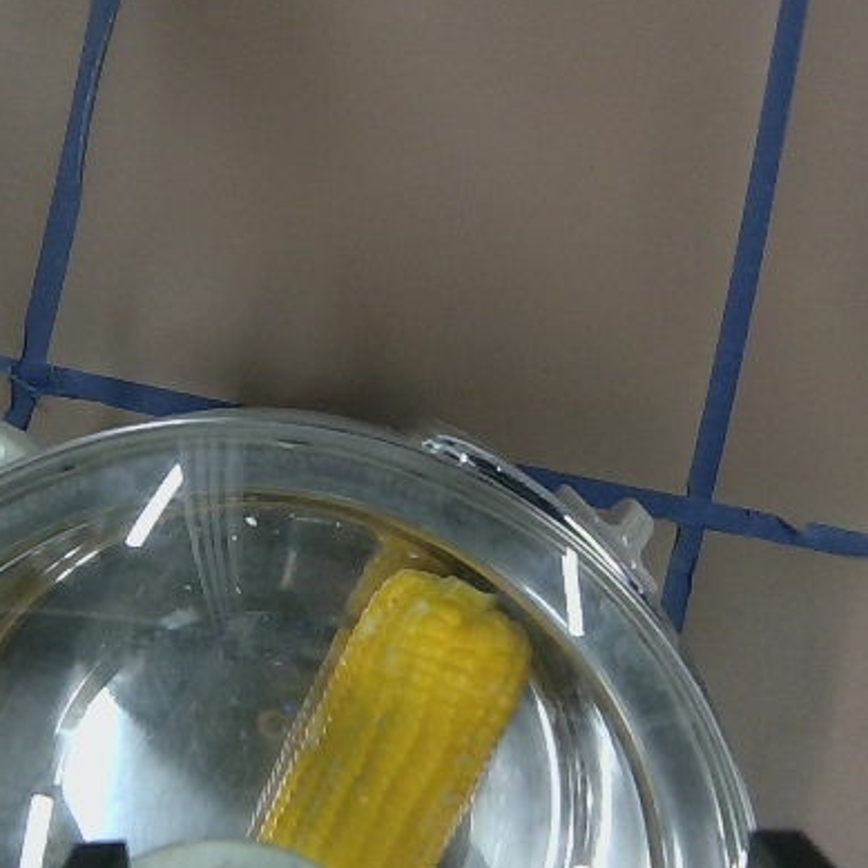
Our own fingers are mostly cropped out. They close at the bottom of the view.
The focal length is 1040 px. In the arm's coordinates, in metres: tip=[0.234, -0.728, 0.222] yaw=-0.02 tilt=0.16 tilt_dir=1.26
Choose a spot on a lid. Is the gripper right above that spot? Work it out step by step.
Lid: pixel (39, 708)
Going straight down, the gripper lands at: (382, 718)
Gap right in the picture ≈ -0.105 m
Gap up in the picture ≈ -0.001 m
Picture right, in the arm's axes = (cos(yaw), sin(yaw)) = (cos(-0.02), sin(-0.02)) = (1.000, -0.020)
Picture up, in the arm's axes = (-sin(yaw), cos(yaw)) = (0.020, 1.000)
Move = gap right × picture right + gap up × picture up = -0.105 × (1.000, -0.020) + (-0.001) × (0.020, 1.000) = (-0.105, 0.001) m
Goal = tip + move = (0.234, -0.728) + (-0.105, 0.001) = (0.129, -0.727) m
Length of the move = √((-0.105)² + 0.001²) = 0.105 m
Lined up (within 0.02 m)? 0.105 ≥ 0.02, so no
